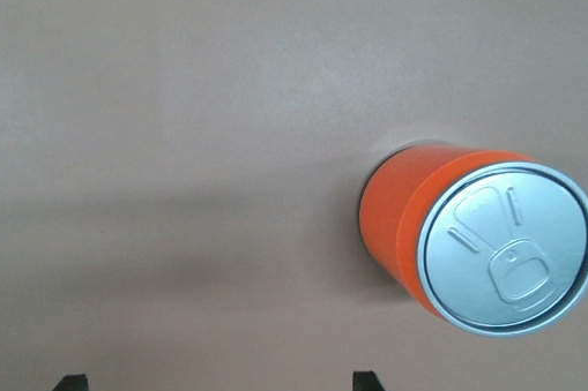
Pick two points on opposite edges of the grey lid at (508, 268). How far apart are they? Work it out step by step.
Actual size ~ 16.2 cm
Opposite edges: (508, 163), (508, 335)
Apparent size = 335 - 163 = 172 px
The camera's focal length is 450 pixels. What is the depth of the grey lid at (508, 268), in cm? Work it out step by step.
Depth = focal length * actual size / apparent size = 450 * 16.2 / 172 = 42.4 cm
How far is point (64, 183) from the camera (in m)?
0.60
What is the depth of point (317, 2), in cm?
55.4
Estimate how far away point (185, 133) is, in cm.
58.7
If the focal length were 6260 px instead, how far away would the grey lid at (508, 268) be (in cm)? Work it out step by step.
Depth = focal length * actual size / apparent size = 6260 * 16.2 / 172 = 589.6 cm
